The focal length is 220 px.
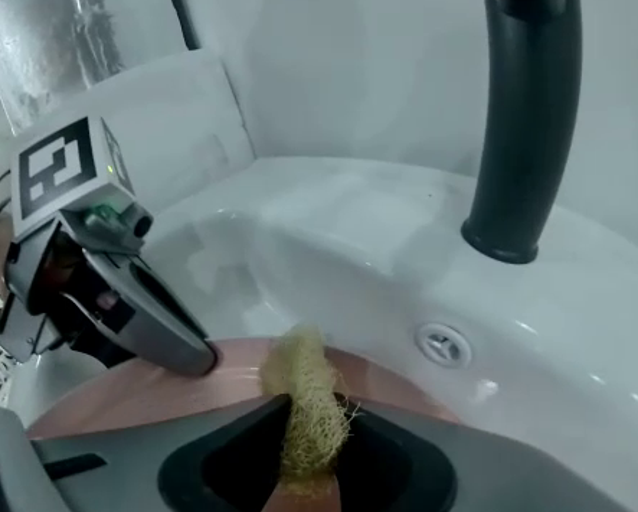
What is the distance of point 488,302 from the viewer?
0.083 metres

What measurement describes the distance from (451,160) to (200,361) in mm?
246

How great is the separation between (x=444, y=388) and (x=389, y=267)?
0.077m

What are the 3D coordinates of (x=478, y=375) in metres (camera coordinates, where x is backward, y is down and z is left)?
(-0.082, 0.055, -0.079)

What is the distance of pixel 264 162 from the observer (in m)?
0.328

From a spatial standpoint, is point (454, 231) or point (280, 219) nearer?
point (454, 231)

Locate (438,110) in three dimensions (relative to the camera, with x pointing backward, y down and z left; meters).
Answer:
(-0.157, -0.124, -0.099)

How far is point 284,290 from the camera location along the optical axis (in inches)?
8.40

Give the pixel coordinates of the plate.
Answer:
[137, 390]

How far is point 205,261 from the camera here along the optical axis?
0.801ft

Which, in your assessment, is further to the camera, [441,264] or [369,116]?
[369,116]

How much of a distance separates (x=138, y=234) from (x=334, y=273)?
0.152 m

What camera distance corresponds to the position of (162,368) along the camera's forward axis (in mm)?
114

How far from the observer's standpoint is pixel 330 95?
0.224m

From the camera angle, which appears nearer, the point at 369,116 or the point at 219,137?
the point at 369,116

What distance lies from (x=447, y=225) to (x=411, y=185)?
0.059 meters

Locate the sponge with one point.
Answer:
(306, 384)

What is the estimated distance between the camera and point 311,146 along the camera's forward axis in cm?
28.5

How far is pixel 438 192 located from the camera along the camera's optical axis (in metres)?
0.155
